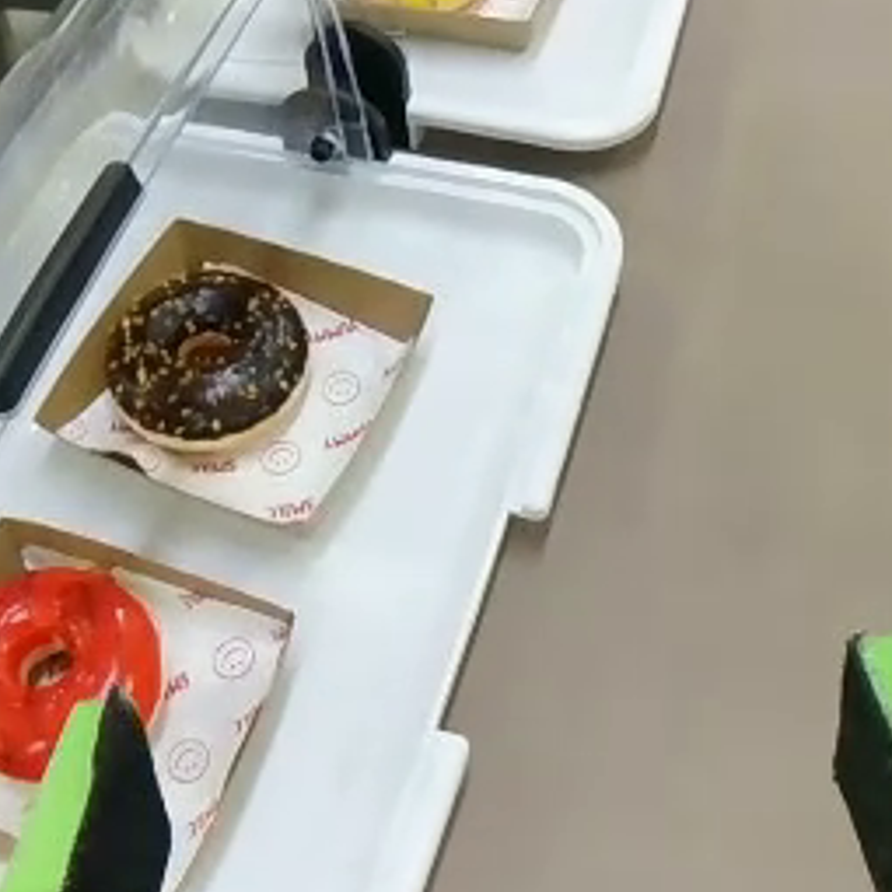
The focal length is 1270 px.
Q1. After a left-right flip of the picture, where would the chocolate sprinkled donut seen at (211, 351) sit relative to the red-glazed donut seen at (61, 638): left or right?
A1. left

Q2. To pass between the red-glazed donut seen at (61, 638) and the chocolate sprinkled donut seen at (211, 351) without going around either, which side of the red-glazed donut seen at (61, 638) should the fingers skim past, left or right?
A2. right

